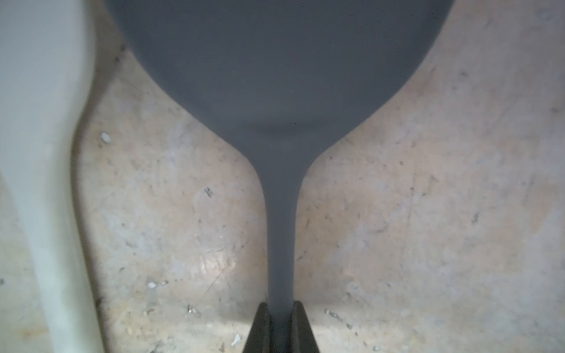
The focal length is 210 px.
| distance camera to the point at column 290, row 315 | 8.1 centimetres |
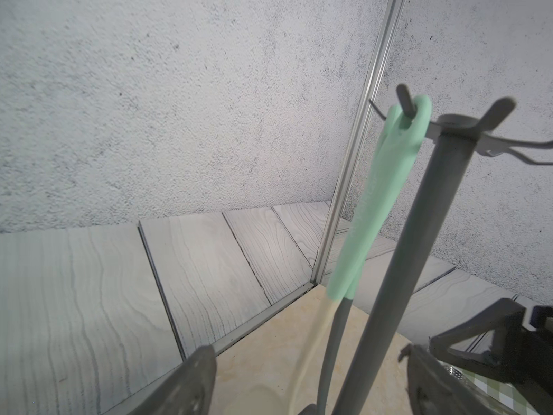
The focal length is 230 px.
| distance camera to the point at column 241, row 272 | 47.4 centimetres |
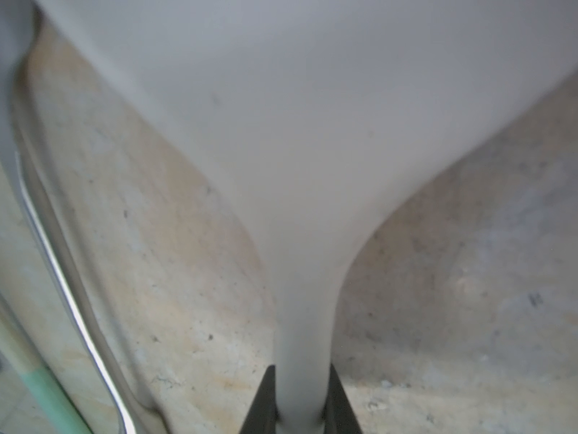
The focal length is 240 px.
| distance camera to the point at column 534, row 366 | 6.4 centimetres |
